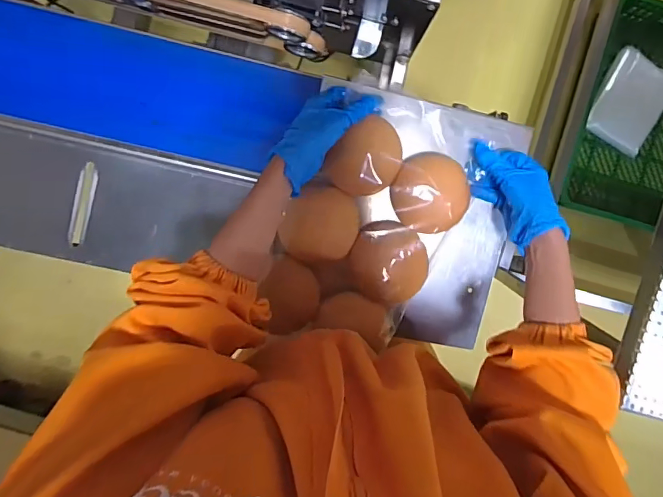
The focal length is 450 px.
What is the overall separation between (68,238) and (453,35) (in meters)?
1.156

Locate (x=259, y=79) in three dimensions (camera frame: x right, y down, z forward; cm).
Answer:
(-14.1, -33.9, 89.1)

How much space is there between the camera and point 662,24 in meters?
1.169

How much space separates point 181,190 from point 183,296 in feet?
0.788

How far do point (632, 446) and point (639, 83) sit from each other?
6.003ft

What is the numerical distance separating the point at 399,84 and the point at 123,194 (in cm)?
40.4

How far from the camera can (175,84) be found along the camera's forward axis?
0.892m

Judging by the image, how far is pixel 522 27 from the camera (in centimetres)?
123.7

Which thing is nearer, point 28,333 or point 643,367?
point 643,367

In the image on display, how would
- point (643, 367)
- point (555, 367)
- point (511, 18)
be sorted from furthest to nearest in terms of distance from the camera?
point (511, 18) → point (643, 367) → point (555, 367)

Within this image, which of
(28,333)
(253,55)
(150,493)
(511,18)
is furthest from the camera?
(28,333)

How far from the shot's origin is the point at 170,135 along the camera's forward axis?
0.927 metres

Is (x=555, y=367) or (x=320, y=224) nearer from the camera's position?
(x=555, y=367)

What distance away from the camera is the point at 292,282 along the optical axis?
58.2 centimetres

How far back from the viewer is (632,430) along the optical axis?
2.169 meters

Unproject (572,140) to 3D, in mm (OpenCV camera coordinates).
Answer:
(652, -291, 1133)

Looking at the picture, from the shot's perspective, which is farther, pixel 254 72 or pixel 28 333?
pixel 28 333

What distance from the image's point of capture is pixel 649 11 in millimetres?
1168

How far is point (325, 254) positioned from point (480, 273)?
0.208 meters

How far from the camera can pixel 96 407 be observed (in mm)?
335

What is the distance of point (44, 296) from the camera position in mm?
1477

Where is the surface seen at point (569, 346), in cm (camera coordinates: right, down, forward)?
(22.6, 9.2, 41.8)
